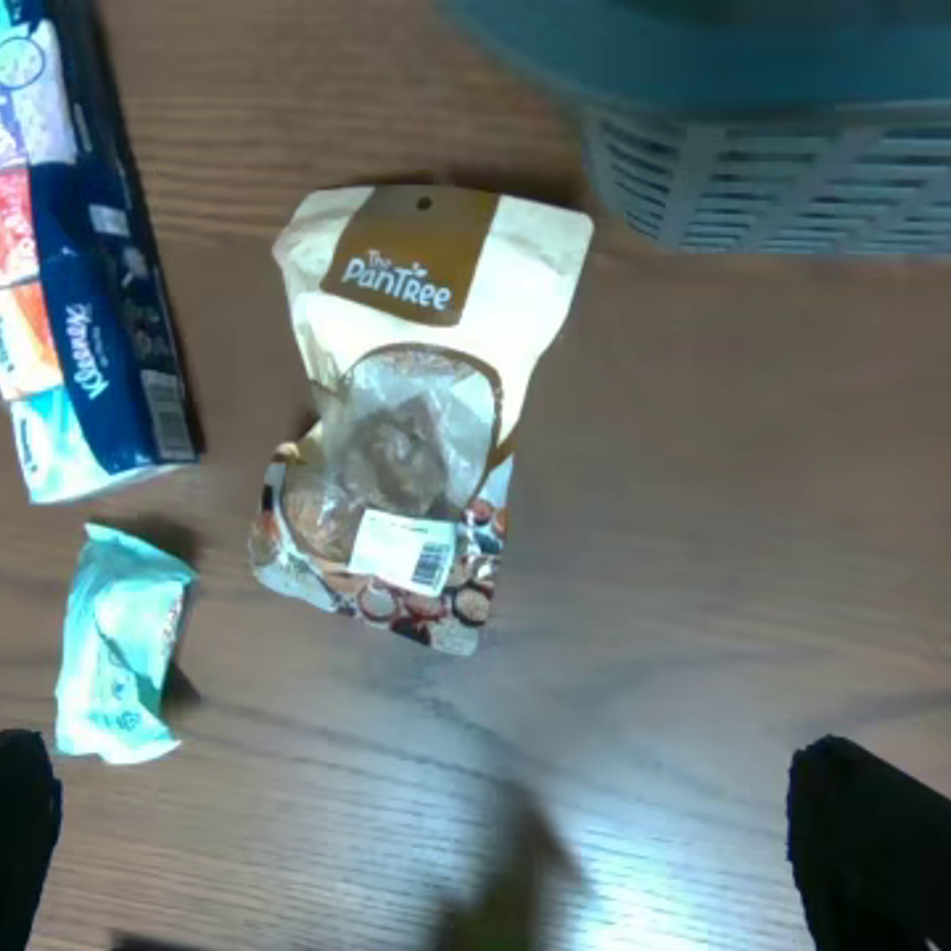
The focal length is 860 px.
Q1. For reaching the small teal packet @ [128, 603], does the beige PanTree pouch go up or down in the picture?
A1. down

Q2. From the camera's perspective, does the hand sit right or left of the small teal packet?
A2. right

Q3. Horizontally in the photo, is the path from the small teal packet to the beige PanTree pouch to the right or to the left?
A3. right

